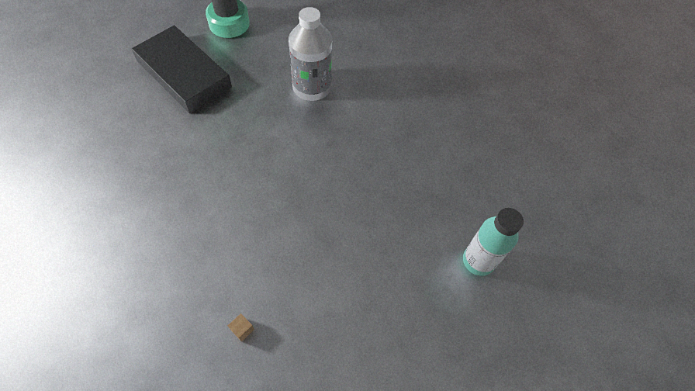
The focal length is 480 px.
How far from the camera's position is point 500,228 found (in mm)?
547

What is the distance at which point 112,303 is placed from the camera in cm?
60.8

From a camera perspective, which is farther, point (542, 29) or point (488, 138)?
point (542, 29)

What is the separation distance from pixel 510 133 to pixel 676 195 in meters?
0.262

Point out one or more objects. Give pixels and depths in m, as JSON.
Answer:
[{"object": "bottle", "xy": [493, 242], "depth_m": 0.567}, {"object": "box", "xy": [182, 68], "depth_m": 0.766}, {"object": "block", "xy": [240, 327], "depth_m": 0.580}]

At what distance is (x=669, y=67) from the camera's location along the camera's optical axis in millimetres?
854

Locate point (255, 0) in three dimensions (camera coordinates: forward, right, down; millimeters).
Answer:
(895, -172, -366)

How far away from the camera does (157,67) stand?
0.766 meters

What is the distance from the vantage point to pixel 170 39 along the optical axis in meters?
0.797

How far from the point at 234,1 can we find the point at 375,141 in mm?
343

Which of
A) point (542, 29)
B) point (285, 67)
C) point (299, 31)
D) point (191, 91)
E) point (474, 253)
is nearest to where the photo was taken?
point (474, 253)

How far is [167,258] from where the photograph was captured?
64.1 cm

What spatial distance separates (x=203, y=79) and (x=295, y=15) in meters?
0.233

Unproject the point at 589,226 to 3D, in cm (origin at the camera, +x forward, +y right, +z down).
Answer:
(69.1, 35.0, 4.5)

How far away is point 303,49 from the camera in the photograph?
692 mm

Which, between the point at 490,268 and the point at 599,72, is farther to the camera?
the point at 599,72

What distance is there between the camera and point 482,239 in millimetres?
581

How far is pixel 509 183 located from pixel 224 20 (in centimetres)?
54.2
